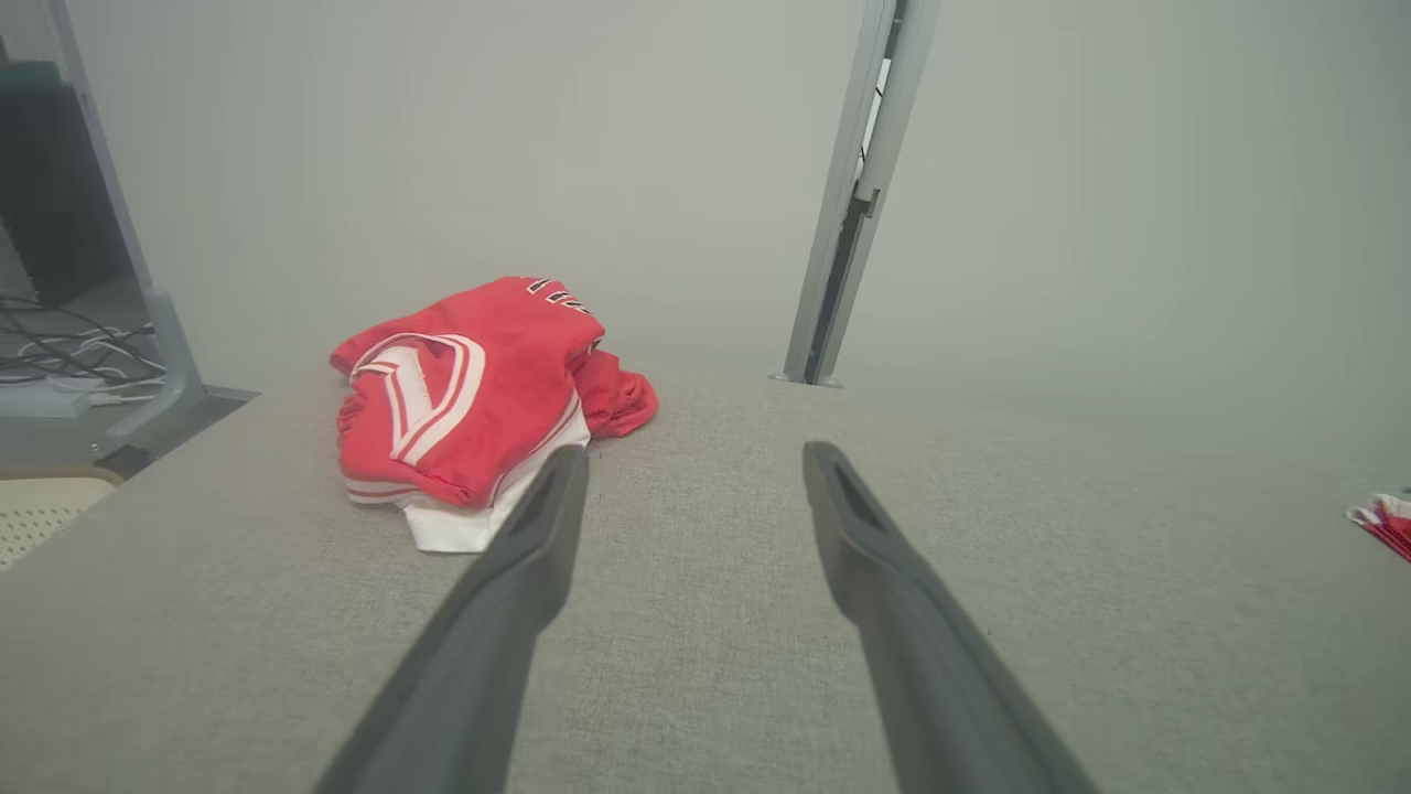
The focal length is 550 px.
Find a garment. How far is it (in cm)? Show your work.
Pixel: (463, 409)
Opposite edges: (348, 495), (589, 311)
Size in pixels = sqrt((589 - 348)^2 + (495 - 311)^2) = 303 px
Real size: about 16.7 cm
Distance from the camera = focal length * real size / size in pixels = 550 * 16.7 / 303 = 30.3 cm
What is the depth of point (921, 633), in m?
0.065
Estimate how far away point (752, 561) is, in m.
0.278
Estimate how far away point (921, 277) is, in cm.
71.7
